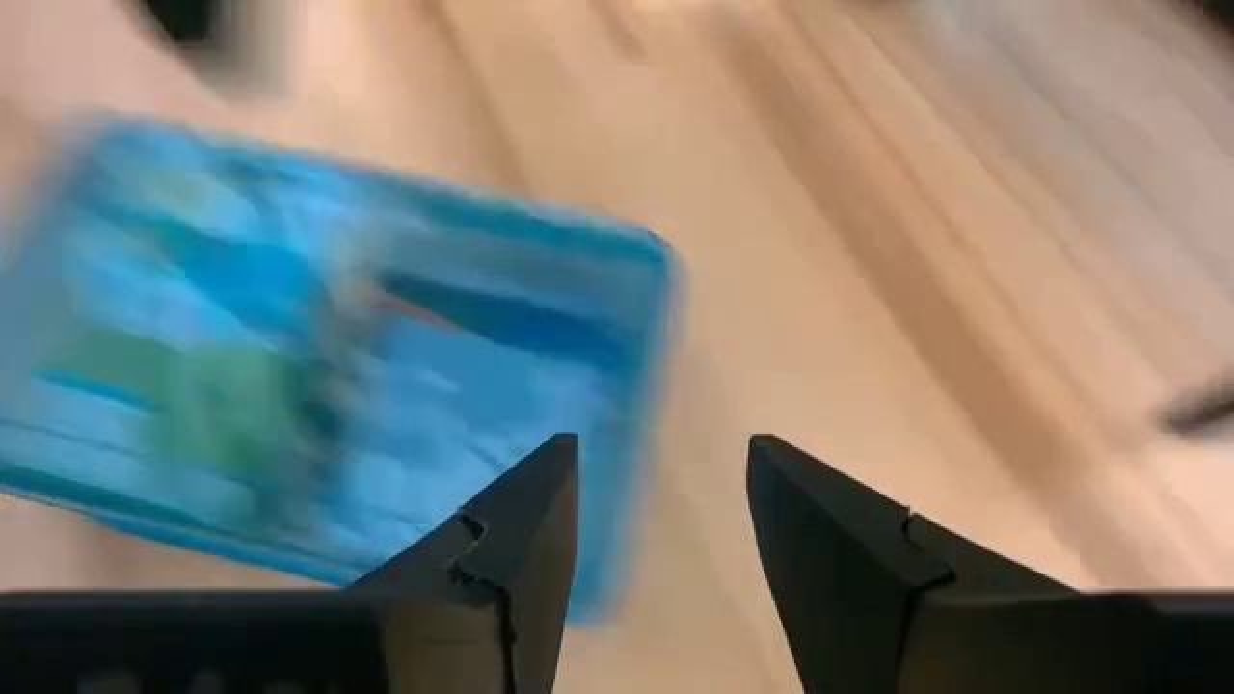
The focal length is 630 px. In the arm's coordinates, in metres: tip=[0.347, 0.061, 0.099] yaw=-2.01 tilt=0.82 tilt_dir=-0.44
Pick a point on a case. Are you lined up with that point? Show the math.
Case: pixel (330, 347)
Where the gripper would land if it went straight down: (640, 554)
Offset right in the image ≈ -0.100 m
Offset up in the image ≈ 0.057 m
Image right, in the arm's axes = (cos(yaw), sin(yaw)) = (cos(-2.01), sin(-2.01)) = (-0.425, -0.905)
Image up, in the arm's axes = (-sin(yaw), cos(yaw)) = (0.905, -0.425)
Move = offset right × image right + offset up × image up = -0.100 × (-0.425, -0.905) + 0.057 × (0.905, -0.425) = (0.094, 0.066) m
Target = tip + move = (0.347, 0.061) + (0.094, 0.066) = (0.441, 0.127) m
Distance to move = √(0.094² + 0.066²) = 0.115 m
Lined up (within 0.02 m)? 0.115 ≥ 0.02, so no
